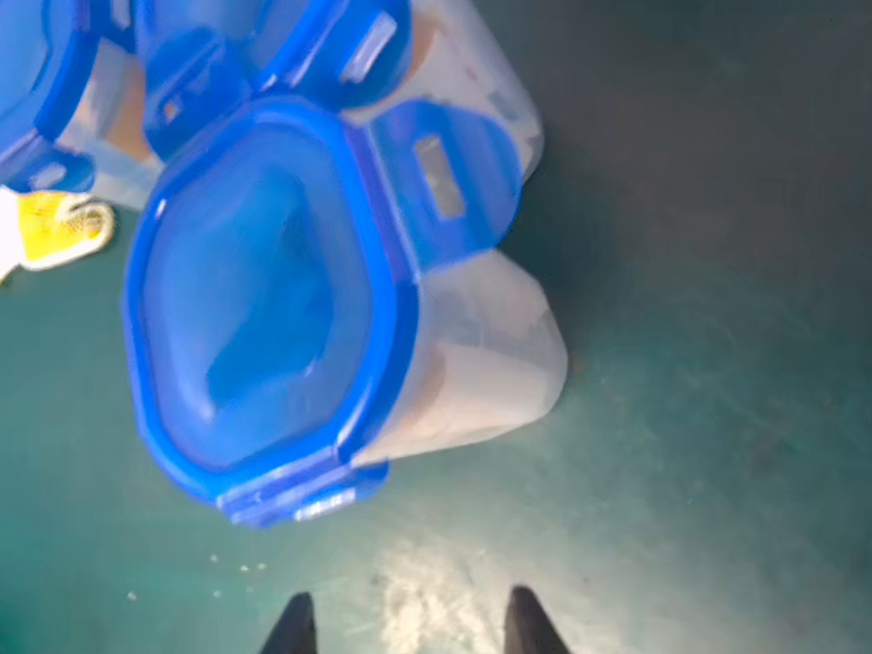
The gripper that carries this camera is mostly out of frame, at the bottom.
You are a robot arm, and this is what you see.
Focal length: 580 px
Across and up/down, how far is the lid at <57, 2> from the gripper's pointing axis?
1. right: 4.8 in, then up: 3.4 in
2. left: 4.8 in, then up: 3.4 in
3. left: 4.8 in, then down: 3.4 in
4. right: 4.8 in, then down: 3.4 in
2
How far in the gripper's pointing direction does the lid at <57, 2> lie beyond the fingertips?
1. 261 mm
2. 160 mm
2
